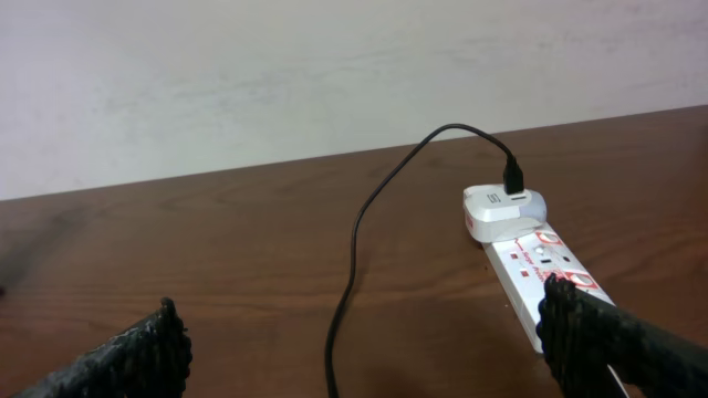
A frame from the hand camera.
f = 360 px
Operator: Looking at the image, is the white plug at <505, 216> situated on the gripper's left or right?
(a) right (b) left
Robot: a
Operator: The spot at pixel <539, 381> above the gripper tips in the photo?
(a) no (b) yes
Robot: a
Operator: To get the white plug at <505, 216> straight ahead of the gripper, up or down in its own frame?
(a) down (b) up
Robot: a
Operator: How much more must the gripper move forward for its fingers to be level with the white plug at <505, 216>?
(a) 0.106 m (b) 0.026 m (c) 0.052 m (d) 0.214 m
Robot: d
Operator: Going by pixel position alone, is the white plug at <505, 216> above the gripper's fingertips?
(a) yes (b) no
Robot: a
